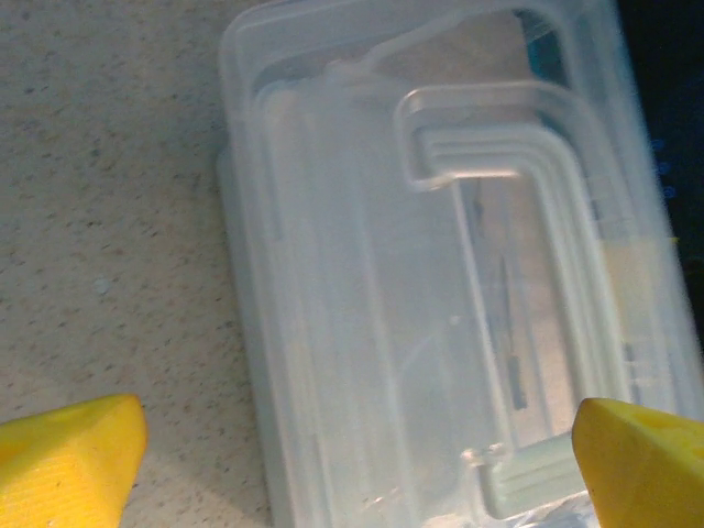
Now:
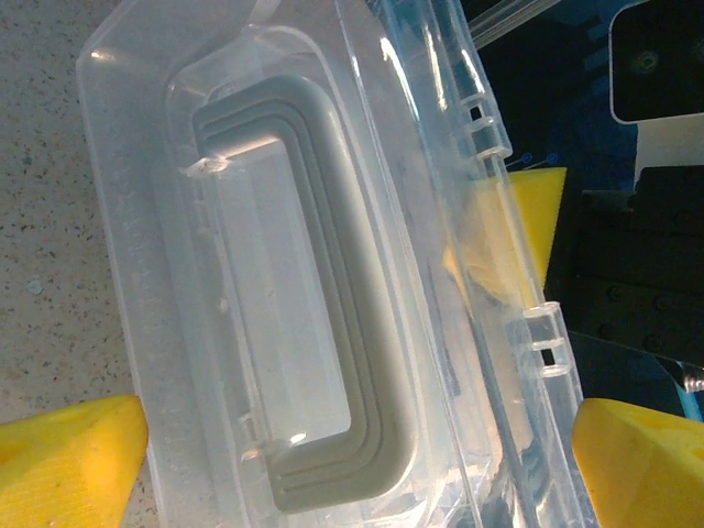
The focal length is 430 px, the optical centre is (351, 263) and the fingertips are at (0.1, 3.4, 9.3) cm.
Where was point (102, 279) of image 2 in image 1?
[166, 279]
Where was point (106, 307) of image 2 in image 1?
[169, 307]
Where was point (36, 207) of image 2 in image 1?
[103, 202]
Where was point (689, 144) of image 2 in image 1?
out of view
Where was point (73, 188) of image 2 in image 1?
[140, 181]
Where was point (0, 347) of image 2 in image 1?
[67, 348]
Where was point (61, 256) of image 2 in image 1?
[126, 254]
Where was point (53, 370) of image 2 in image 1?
[116, 373]
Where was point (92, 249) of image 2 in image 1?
[157, 246]
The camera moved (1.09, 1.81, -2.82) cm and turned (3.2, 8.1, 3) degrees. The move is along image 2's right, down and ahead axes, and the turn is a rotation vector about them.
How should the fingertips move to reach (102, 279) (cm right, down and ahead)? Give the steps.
In image 1: (166, 279)
Lens distortion: small
With the camera's turn undone = (166, 279) rotated by (-3.2, -8.1, -3) degrees = (90, 317)
Parallax in y = 317 − 279 = 38 px
Pixels from centre = 317 − 263 = 54 px
Depth = (focal length × move down − pixels from centre × move ahead) ÷ parallax = (430 × 1.81 − 54 × (-2.82)) ÷ 38 = (778.3 − (-152.28)) ÷ 38 = 930.58 ÷ 38 = 24.5 cm
Right of the camera ≈ -14.4 cm
Down from the camera ≈ 1.0 cm
From the fingertips = (right, down, depth) − fingertips = (-14.4, 1.0, 24.5) − (0.1, 3.4, 9.3) = (-14.5, -2.4, 15.2) cm
Between the fingers? no
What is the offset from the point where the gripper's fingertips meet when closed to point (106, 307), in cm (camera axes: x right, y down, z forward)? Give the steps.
In image 1: (169, 307)
Lens distortion: small
With the camera's turn undone = (169, 307) rotated by (-3.2, -8.1, -3) degrees = (94, 348)
Parallax in y = 348 − 307 = 41 px
Pixels from centre = 348 − 263 = 85 px
Depth = (focal length × move down − pixels from centre × move ahead) ÷ parallax = (430 × 1.81 − 85 × (-2.82)) ÷ 41 = (778.3 − (-239.7)) ÷ 41 = 1018 ÷ 41 = 24.8 cm
Right of the camera ≈ -14.3 cm
Down from the camera ≈ 2.6 cm
From the fingertips = (right, down, depth) − fingertips = (-14.3, 2.6, 24.8) − (0.1, 3.4, 9.3) = (-14.4, -0.8, 15.5) cm
Between the fingers? no
